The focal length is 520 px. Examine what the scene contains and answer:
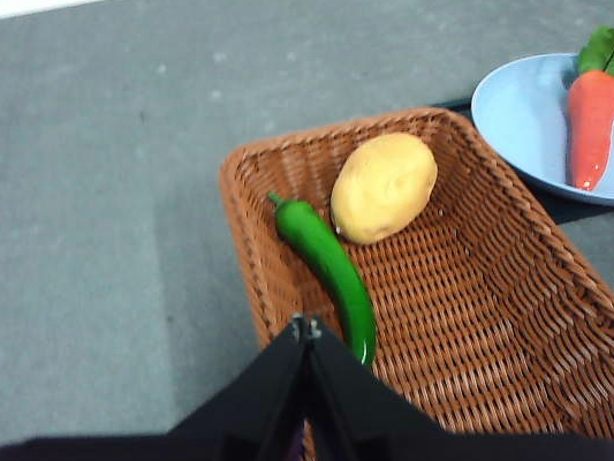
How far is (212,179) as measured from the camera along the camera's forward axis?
0.459 metres

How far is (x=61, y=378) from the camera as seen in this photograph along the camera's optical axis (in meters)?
0.344

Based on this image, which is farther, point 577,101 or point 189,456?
point 577,101

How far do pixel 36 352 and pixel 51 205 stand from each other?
5.52 inches

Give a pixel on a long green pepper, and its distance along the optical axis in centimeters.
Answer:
(326, 263), 34.2 centimeters

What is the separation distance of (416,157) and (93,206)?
26.9 centimetres

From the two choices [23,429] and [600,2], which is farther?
[600,2]

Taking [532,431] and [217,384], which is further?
[217,384]

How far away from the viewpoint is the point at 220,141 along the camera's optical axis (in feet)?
1.609

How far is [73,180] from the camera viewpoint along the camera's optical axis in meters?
0.464

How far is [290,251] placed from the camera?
1.247 feet

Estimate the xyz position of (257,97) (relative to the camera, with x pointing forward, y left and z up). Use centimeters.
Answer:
(53.2, 5.0, 13.6)

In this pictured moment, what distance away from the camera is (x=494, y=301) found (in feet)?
1.158

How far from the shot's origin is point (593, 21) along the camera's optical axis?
0.598 meters

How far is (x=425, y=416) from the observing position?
0.084 metres

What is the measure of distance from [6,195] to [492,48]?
505mm

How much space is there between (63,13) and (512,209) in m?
0.605

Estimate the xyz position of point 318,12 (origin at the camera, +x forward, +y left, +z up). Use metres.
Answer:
(0.637, -0.014, 0.266)
